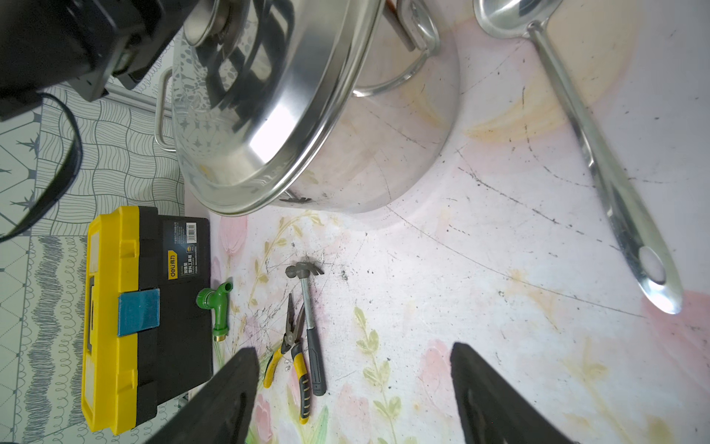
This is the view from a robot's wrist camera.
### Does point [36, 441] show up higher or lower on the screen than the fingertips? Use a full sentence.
In the photo, point [36, 441] appears lower than the fingertips.

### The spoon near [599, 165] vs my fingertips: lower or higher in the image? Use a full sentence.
In the image, the spoon near [599, 165] appears higher than the fingertips.

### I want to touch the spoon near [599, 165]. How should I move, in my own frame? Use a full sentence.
The hand-frame displacement from the fingertips to the spoon near [599, 165] is 18.7 cm to the right, 3.6 cm up and 12.4 cm forward.

